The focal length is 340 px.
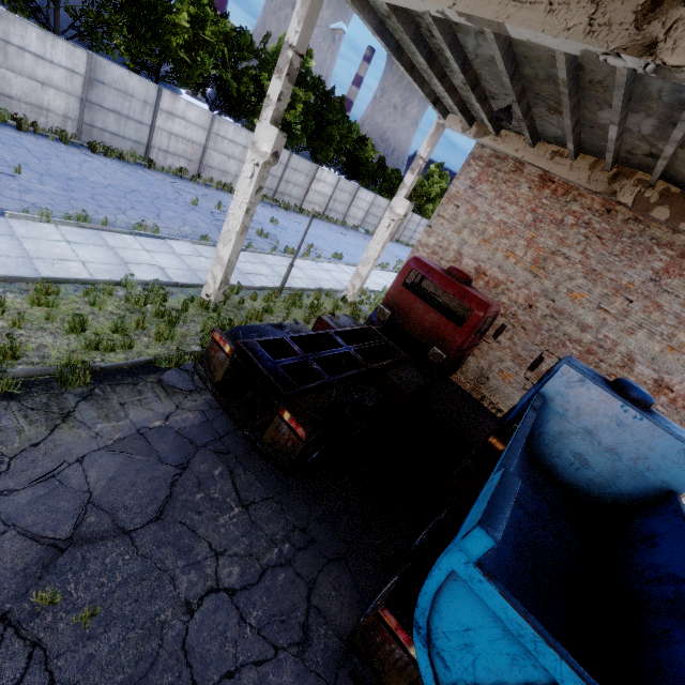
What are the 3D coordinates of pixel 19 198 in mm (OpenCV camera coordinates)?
(-9120, -4068, 9680)

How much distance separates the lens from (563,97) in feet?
23.3

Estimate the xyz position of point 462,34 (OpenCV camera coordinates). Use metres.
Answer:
(2.52, -6.45, 7.18)

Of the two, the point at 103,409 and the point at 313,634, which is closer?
the point at 313,634

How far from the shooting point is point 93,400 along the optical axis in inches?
223

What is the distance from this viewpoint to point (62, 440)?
4.93m

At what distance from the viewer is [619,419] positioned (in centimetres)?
665

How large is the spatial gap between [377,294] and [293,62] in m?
10.9

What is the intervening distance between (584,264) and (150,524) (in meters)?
13.1

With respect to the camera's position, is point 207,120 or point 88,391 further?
point 207,120

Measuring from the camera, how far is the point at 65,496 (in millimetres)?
4363

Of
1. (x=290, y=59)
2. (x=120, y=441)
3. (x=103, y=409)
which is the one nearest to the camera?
(x=120, y=441)

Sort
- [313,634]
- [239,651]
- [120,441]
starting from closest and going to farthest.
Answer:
[239,651], [313,634], [120,441]

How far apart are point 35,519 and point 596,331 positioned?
1383 centimetres

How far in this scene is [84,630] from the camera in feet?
11.4

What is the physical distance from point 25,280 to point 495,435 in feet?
36.0

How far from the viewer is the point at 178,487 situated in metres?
5.11

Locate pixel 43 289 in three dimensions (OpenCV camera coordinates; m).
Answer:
(-6.10, -1.08, 6.98)

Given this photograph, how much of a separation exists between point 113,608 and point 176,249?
10.4 meters

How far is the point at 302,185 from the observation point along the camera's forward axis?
87.9ft

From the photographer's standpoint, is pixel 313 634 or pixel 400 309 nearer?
pixel 313 634

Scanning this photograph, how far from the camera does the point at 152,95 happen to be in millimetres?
16875

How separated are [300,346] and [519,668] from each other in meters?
5.94
